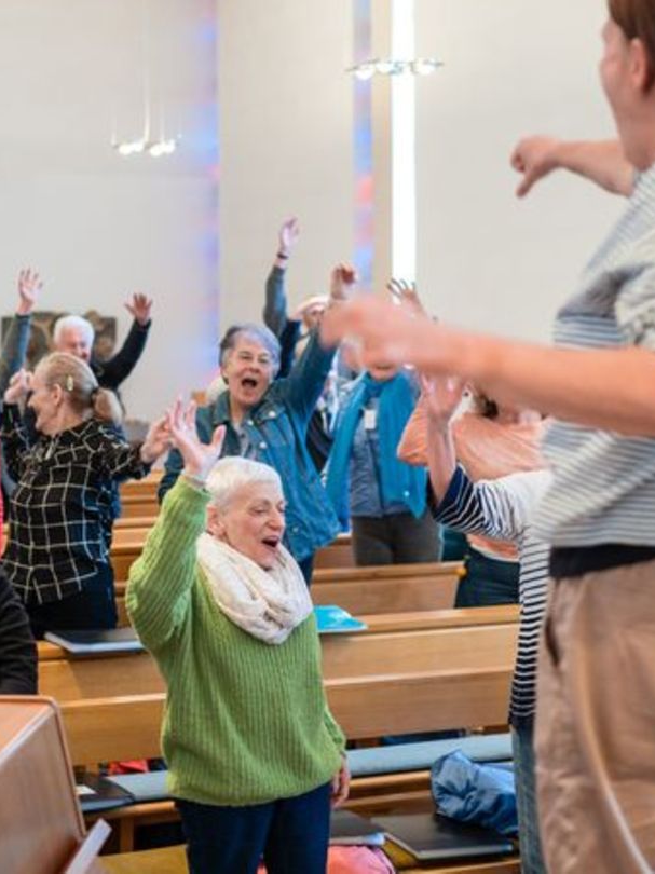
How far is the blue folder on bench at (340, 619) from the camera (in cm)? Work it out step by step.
Endpoints: (316, 625), (366, 623)
Actual size ≈ 14.4 cm
Size in the image = √((366 − 316)² + (625 − 623)²) = 50 px
Focal length ≈ 1600 px
Distance from the camera = focal length × actual size / size in the image = 1600 × 14.4 / 50 = 460.8 cm
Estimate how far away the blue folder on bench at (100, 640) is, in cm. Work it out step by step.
Endpoints: (51, 643), (140, 638)
Actual size ≈ 24.8 cm
Size in the image = √((140 − 51)² + (643 − 638)²) = 89 px
Distance from the camera = focal length × actual size / size in the image = 1600 × 24.8 / 89 = 445.8 cm
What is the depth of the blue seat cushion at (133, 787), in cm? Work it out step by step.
Endpoints: (106, 780), (167, 773)
Actual size ≈ 16.8 cm
Size in the image = √((167 − 106)² + (780 − 773)²) = 61 px
Distance from the camera = focal length × actual size / size in the image = 1600 × 16.8 / 61 = 440.7 cm
